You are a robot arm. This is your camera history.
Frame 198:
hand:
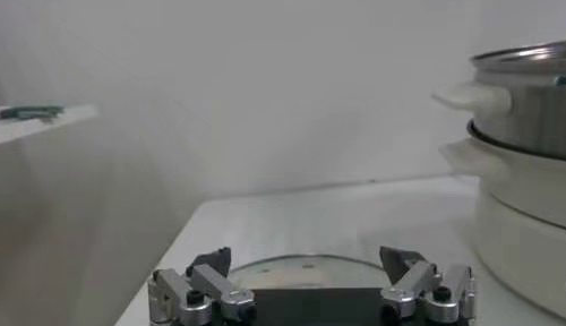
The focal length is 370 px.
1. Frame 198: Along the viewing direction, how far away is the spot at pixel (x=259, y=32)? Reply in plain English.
From the lens, the spot at pixel (x=259, y=32) is about 25 in away.
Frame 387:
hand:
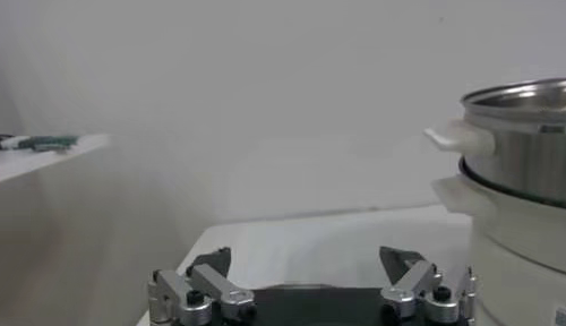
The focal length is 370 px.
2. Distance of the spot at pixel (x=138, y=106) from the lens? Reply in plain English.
The distance between the lens and the spot at pixel (x=138, y=106) is 27 in.
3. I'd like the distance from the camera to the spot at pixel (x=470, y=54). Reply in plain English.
Relative to the camera, the spot at pixel (x=470, y=54) sits at a depth of 24 in.
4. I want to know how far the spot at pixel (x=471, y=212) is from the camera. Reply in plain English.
The camera is separated from the spot at pixel (x=471, y=212) by 14 in.
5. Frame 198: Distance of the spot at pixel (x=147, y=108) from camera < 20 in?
No
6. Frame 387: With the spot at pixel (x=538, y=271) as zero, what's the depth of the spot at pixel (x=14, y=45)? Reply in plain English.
The additional distance from the camera to the spot at pixel (x=14, y=45), beyond the spot at pixel (x=538, y=271), is 15 in.
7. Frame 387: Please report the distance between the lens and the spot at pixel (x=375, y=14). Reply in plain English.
The distance from the camera to the spot at pixel (x=375, y=14) is 24 in.
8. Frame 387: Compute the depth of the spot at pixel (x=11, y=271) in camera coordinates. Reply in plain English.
Relative to the camera, the spot at pixel (x=11, y=271) sits at a depth of 32 in.
